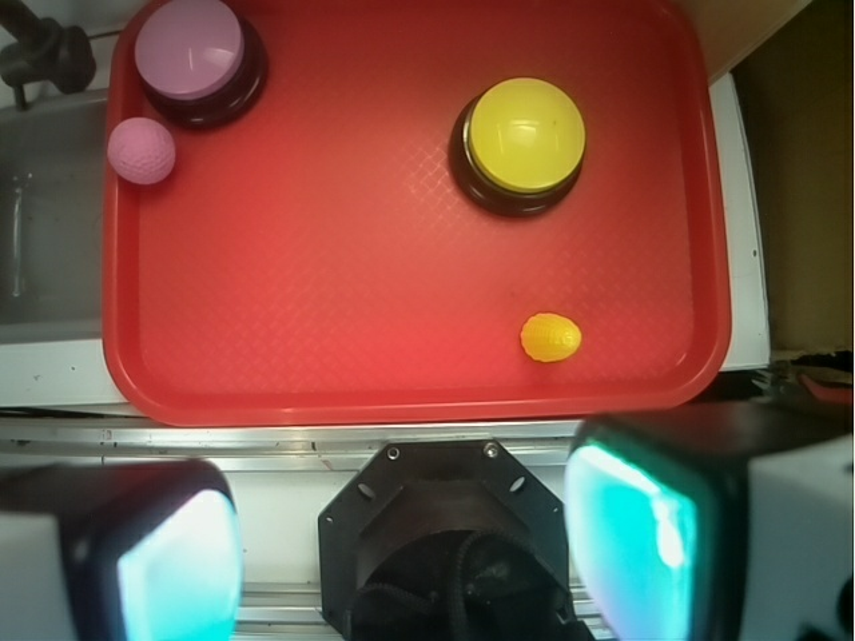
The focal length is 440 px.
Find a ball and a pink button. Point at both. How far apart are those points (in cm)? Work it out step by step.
Ball: pixel (139, 150), depth ≈ 26.0 cm
Pink button: pixel (197, 52), depth ≈ 26.3 cm
Offset in the image plane ≈ 7.2 cm
Depth offset = 26.3 - 26.0 = 0.3 cm
Distance = √(offset in the image plane² + depth offset²) = √(7.2² + 0.3²) = 7.2 cm
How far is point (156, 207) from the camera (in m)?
0.291
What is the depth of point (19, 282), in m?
0.310
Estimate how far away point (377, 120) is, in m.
0.296
